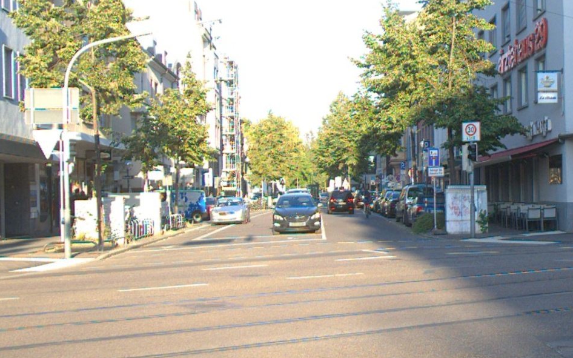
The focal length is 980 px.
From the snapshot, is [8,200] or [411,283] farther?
[8,200]

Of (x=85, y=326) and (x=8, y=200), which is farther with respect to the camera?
(x=8, y=200)

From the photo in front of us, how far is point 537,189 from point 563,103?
621 centimetres

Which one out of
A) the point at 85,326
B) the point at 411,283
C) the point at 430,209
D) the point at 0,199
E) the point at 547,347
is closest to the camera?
the point at 547,347

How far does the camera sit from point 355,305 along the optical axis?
1272 centimetres

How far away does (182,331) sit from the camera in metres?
10.6

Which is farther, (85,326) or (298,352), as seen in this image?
(85,326)

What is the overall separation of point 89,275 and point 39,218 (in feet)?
72.1

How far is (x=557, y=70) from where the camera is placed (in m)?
33.3

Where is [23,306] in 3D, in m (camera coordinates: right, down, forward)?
(-3.53, 1.65, 13.78)

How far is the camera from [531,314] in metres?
11.1

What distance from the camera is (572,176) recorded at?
32.9 m

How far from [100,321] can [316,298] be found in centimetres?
318

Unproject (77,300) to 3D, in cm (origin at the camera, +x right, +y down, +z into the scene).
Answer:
(-294, 165, 1428)

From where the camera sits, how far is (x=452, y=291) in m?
14.0

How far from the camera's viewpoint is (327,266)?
64.4 feet

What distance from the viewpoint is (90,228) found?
33.5 meters

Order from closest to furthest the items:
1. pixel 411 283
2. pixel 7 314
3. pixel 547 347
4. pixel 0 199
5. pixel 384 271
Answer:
pixel 547 347 < pixel 7 314 < pixel 411 283 < pixel 384 271 < pixel 0 199

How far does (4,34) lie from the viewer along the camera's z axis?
3680cm

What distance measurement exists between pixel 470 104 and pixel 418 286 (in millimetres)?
20341

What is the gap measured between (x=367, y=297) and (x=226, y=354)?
4.76 metres

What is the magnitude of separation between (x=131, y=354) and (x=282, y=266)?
1085 cm

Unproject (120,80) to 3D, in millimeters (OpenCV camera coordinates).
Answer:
(-5250, -2975, 32081)
